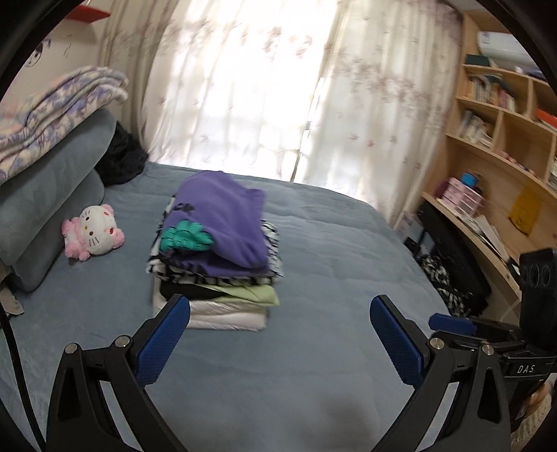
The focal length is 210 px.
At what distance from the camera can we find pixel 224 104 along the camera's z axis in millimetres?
1002

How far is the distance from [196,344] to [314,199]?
0.961 m

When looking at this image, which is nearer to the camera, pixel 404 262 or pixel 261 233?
pixel 261 233

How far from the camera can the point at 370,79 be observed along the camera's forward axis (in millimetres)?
916

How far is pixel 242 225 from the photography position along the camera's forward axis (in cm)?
40.1

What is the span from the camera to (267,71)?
914 millimetres

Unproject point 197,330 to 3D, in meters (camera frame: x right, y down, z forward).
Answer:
(-0.187, 0.223, 0.445)

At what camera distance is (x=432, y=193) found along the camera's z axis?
46.15 inches

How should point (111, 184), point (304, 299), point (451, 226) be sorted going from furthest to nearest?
1. point (451, 226)
2. point (111, 184)
3. point (304, 299)

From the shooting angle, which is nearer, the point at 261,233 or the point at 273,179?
the point at 261,233

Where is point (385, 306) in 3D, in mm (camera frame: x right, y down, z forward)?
(53, 35, 92)

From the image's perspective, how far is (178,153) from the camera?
112.1 centimetres

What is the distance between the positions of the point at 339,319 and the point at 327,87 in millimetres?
1160

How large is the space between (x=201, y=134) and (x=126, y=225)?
704 millimetres

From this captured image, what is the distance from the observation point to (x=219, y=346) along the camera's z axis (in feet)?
1.404

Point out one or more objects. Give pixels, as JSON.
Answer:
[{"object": "shelf", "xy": [494, 115]}]

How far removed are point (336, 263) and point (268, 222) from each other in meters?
0.325

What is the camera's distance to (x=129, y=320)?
39.7 cm
